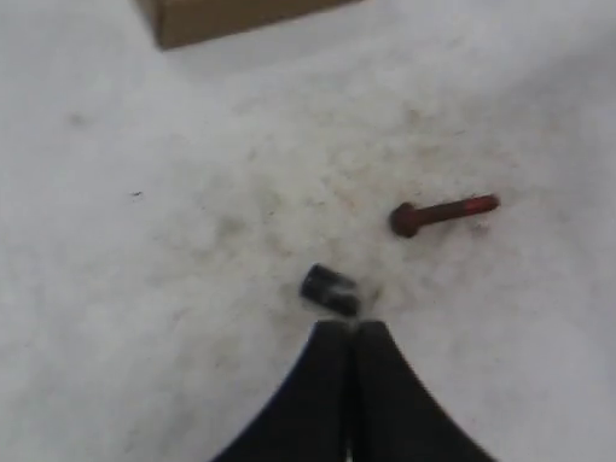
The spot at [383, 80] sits 367 millimetres from the camera.
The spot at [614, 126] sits 379 millimetres from the camera.
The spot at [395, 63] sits 373 millimetres from the camera.
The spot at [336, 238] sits 324 millimetres from the camera.
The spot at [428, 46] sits 382 millimetres from the camera.
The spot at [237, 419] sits 282 millimetres from the camera.
